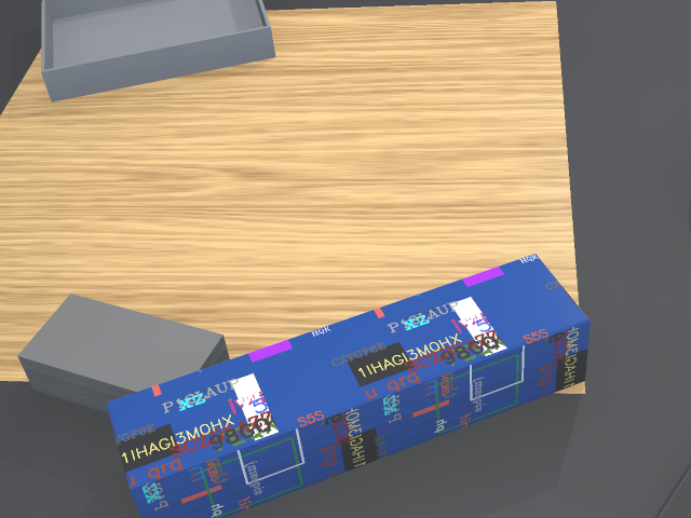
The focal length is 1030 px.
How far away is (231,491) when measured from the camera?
382 millimetres

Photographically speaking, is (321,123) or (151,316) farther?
(321,123)

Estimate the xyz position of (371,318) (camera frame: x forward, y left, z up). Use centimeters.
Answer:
(40.9, -1.0, -2.4)

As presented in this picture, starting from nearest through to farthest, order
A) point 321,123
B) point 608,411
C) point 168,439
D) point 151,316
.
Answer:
point 168,439 < point 608,411 < point 151,316 < point 321,123

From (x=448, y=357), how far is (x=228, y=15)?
0.359 meters

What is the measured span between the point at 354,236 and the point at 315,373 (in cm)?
12.5

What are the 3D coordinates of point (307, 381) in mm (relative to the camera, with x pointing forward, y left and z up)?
(388, 14, -46)

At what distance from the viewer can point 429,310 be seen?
409 millimetres

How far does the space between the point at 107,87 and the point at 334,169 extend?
0.167 m

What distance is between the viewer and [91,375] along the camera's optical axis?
1.385 feet

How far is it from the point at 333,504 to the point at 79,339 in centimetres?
13.2

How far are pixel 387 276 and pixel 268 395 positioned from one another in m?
0.114

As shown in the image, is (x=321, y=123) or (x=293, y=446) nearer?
(x=293, y=446)

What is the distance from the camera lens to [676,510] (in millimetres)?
366

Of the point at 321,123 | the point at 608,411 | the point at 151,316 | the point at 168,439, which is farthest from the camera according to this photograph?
the point at 321,123

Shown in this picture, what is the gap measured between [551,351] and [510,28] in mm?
289

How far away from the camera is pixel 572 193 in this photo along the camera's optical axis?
51.0cm

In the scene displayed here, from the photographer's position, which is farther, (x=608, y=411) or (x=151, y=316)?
(x=151, y=316)

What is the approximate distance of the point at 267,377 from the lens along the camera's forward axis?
1.285 feet

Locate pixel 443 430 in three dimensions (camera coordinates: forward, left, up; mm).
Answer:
(407, -38, -67)

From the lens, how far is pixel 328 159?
1.805 feet

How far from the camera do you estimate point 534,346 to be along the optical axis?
1.296ft

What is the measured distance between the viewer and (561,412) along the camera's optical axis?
412 millimetres
